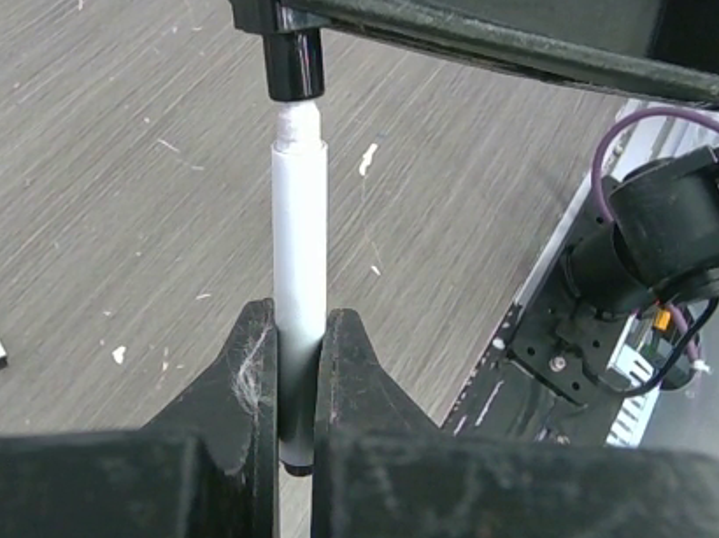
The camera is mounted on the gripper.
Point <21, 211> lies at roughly 419mm from the camera.
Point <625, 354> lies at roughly 541mm from the camera.
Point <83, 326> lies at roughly 407mm from the camera.
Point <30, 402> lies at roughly 381mm from the camera.
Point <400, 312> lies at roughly 487mm from the camera.
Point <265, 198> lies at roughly 483mm from the camera.
